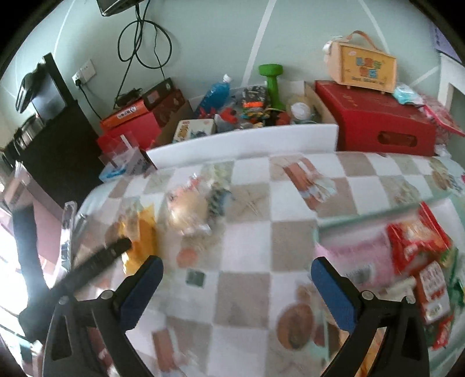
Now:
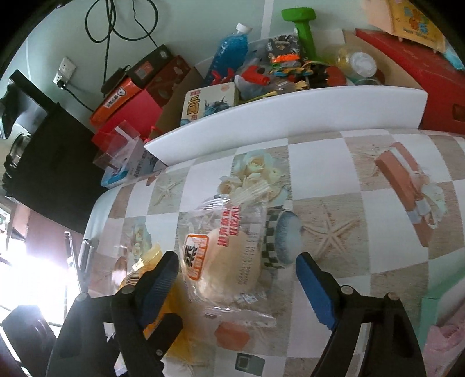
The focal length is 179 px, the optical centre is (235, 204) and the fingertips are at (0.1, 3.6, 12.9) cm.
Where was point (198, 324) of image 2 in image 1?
[166, 253]
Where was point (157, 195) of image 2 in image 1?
[151, 183]
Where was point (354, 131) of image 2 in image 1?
[279, 153]
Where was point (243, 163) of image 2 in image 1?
[208, 168]
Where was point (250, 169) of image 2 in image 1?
[211, 171]
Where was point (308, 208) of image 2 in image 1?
[237, 189]
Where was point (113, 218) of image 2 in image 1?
[112, 198]
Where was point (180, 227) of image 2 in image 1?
[164, 199]
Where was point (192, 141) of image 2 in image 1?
[179, 153]
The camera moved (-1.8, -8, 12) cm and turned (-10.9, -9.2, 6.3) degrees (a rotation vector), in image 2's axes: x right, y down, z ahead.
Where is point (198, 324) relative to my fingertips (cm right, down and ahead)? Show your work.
Match in image 1: (166, 253)
Lens distortion: too large to triangulate
Depth by eye ≈ 13.7 cm
Right of the camera ≈ -3.4 cm
Down from the camera ≈ 11.2 cm
From the fingertips = (right, down, depth) - fingertips = (-3.4, 11.2, 13.7) - (0.1, 3.6, 12.9) = (-3.5, 7.6, 0.8) cm
If I closed now, would that point be between the fingertips? no
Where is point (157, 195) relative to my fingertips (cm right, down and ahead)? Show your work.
Match in image 1: (151, 183)
Lens distortion: small
With the camera's turn undone = (151, 183) rotated by (10.9, 9.2, -6.3) degrees = (178, 157)
Parallax in y = 157 - 195 = -38 px
Pixels from centre = 157 - 204 = -47 px
Depth = (focal length · move down - pixels from centre · move ahead) / parallax = (179 · (-8) - (-47) · 12) / (-38) = (-1432 - (-564)) / (-38) = -868 / (-38) = 22.8 cm
Right of the camera ≈ -10.6 cm
Down from the camera ≈ -1.3 cm
From the fingertips = (right, down, depth) - fingertips = (-10.6, -1.3, 22.8) - (0.1, 3.6, 12.9) = (-10.7, -4.9, 9.9) cm
If I closed now, would that point be between the fingertips? no
